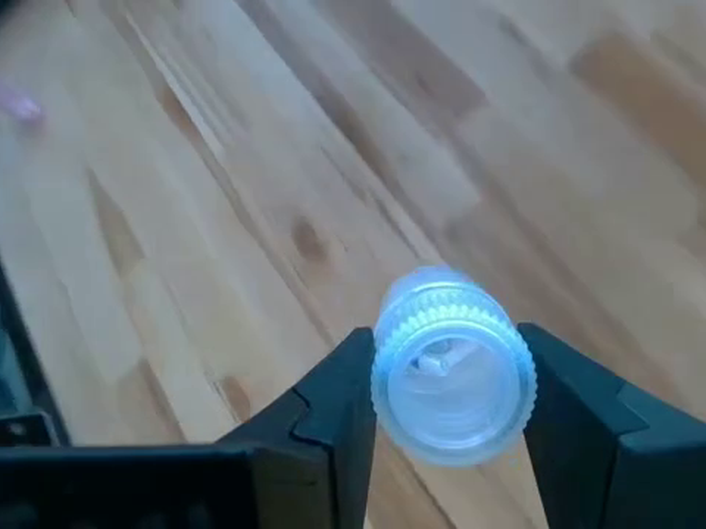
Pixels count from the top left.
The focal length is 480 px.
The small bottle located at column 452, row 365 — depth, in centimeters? ~9.4 centimeters
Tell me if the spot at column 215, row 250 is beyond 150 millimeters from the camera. yep
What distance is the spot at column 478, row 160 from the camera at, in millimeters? ~291 millimeters
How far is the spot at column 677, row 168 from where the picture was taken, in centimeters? ~24.4 centimeters
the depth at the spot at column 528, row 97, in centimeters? ~28.4 centimeters
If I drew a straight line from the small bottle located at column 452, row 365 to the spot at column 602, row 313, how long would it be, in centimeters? ~19.5 centimeters
